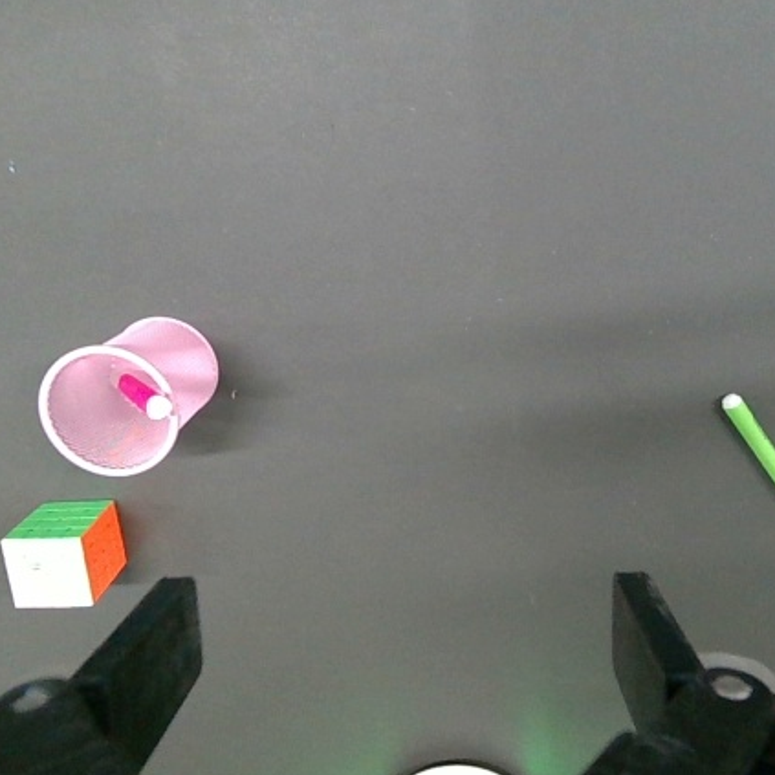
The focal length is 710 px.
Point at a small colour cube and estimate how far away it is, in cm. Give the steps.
Location: (66, 550)
Edges: (59, 502), (68, 607)
Size in the image = √((68 − 59)² + (607 − 502)²) = 105 px
True size ≈ 8.4 cm
Depth = focal length × true size ÷ size in the image = 710 × 8.4 ÷ 105 = 56.8 cm
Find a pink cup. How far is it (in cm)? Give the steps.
Location: (120, 398)
Edges: (50, 437), (217, 361)
Size in the image = √((217 − 50)² + (437 − 361)²) = 183 px
True size ≈ 12.4 cm
Depth = focal length × true size ÷ size in the image = 710 × 12.4 ÷ 183 = 48.1 cm
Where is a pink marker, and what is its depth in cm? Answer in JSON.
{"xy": [156, 407], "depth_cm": 44.2}
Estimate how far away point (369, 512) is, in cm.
58.0
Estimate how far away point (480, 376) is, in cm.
54.9
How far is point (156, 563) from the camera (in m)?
0.592
